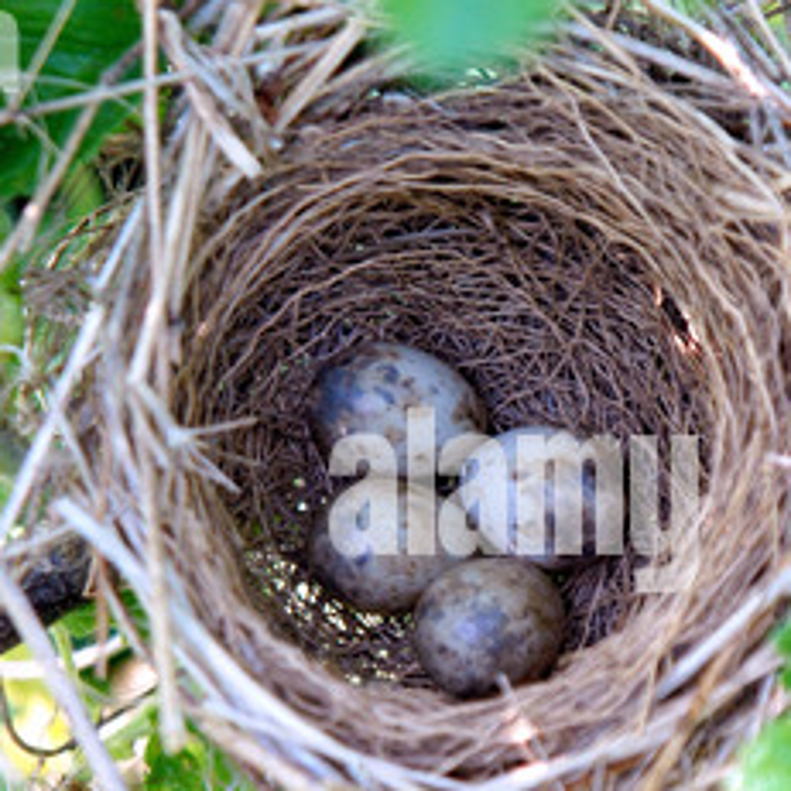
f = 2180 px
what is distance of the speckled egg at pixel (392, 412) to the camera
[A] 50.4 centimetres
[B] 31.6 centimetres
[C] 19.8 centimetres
B
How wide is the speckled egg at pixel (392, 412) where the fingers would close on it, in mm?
20 millimetres.
